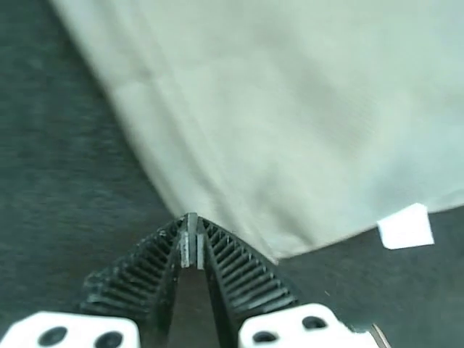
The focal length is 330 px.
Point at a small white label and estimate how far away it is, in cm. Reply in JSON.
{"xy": [406, 226], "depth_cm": 16.6}
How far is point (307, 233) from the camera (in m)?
0.165
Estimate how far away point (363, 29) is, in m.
0.139
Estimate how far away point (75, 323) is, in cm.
7.2
